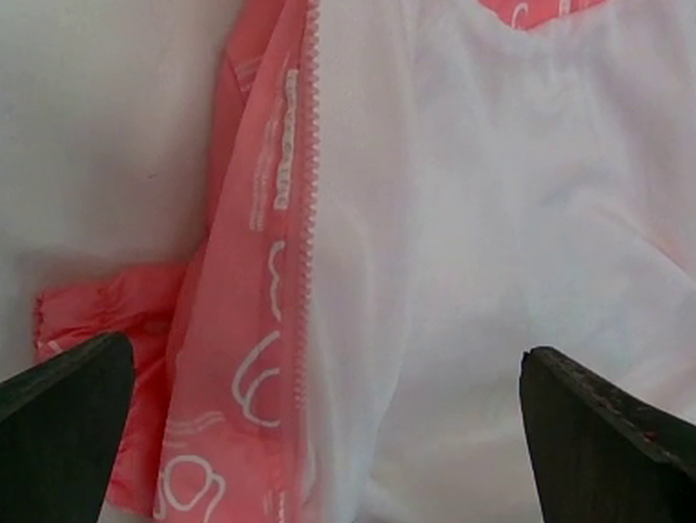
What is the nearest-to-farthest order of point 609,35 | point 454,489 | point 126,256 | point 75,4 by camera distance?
point 75,4, point 126,256, point 609,35, point 454,489

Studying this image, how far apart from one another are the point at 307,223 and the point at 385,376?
0.089 meters

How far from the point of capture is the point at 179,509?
0.259 metres

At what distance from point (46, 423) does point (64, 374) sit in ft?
0.034

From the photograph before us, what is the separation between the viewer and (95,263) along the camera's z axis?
0.867ft

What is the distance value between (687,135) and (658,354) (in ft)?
0.563

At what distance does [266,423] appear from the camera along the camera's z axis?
251 mm

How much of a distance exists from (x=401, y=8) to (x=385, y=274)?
9.6cm

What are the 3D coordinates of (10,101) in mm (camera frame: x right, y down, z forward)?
(-109, -52, 231)

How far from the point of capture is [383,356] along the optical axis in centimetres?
28.4

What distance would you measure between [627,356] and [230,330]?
34.5 cm

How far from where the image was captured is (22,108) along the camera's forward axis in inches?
9.20

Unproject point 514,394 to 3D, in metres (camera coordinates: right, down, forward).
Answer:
(0.104, 0.083, 0.443)

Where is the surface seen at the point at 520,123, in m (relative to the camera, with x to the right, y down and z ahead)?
(0.089, -0.071, 0.369)

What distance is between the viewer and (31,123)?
9.33 inches

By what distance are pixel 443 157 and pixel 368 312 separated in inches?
4.23

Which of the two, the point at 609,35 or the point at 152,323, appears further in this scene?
the point at 609,35

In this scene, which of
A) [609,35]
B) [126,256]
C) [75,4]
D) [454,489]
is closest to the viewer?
[75,4]

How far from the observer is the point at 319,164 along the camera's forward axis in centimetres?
23.3

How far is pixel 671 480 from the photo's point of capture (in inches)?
3.10

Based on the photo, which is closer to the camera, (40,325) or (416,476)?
(40,325)

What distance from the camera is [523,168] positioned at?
15.00 inches

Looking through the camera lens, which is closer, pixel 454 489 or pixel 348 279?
pixel 348 279
